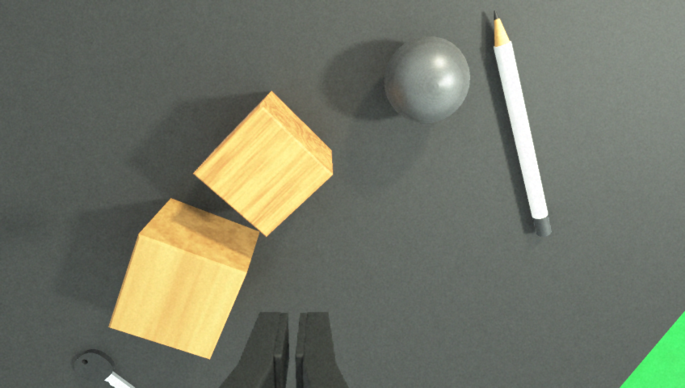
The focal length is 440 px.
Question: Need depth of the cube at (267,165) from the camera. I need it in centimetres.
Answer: The depth is 21.1 centimetres.

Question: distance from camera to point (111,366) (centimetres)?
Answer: It's about 30.2 centimetres away.

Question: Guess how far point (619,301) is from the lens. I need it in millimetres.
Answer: Estimated at 304 millimetres.

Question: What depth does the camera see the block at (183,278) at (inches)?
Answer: Roughly 8.9 inches from the viewpoint.

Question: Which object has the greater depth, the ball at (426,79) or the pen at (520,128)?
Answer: The pen is deeper.

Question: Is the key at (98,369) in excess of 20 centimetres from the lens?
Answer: yes

